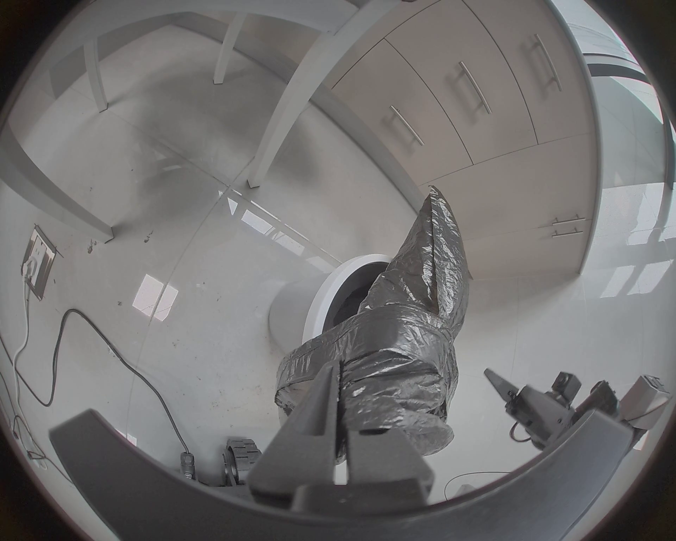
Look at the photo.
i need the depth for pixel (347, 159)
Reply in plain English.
Estimated at 56.9 centimeters.
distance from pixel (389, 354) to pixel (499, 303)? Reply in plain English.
Around 117.0 centimeters.
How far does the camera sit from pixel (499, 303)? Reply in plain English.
The depth is 81.3 centimeters.
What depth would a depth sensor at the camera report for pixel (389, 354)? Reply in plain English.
Depth: 7.3 centimeters.
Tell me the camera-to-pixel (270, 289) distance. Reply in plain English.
I'd say 39.0 centimeters.
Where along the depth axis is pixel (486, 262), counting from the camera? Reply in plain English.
About 81.5 centimeters from the camera.
